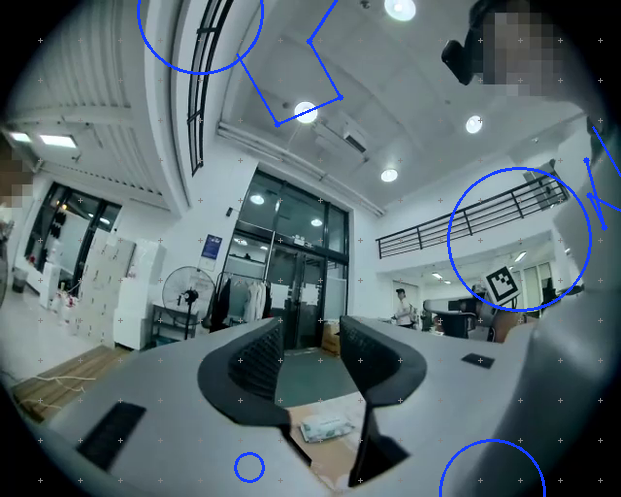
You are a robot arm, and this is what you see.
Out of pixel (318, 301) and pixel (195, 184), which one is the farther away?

Pixel (318, 301), by depth.

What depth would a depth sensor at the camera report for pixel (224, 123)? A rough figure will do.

Estimated at 2.8 m.

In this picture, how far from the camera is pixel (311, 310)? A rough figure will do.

Looks like 4.0 m.

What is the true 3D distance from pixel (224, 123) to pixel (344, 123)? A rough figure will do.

That's roughly 3.2 m.

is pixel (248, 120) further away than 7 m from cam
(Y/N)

N

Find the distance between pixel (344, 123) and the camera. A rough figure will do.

I'd estimate 3.3 m.

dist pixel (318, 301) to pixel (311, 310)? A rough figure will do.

I'd say 0.3 m.

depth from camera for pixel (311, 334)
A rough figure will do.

The depth is 3.8 m.

